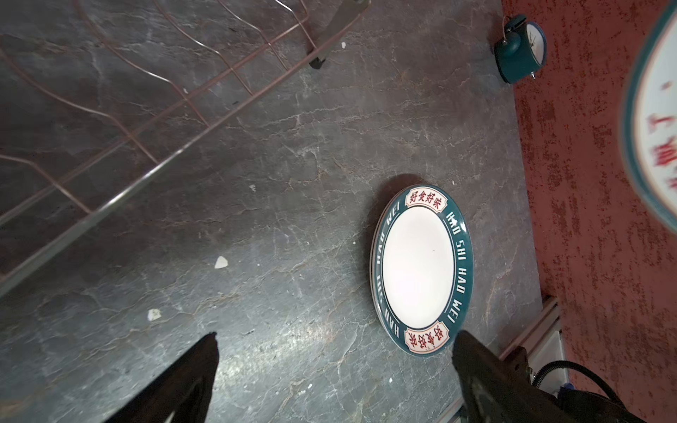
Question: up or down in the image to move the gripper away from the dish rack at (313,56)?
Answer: down

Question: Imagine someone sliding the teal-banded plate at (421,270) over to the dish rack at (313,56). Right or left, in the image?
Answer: left

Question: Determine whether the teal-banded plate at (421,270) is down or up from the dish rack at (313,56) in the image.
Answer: down

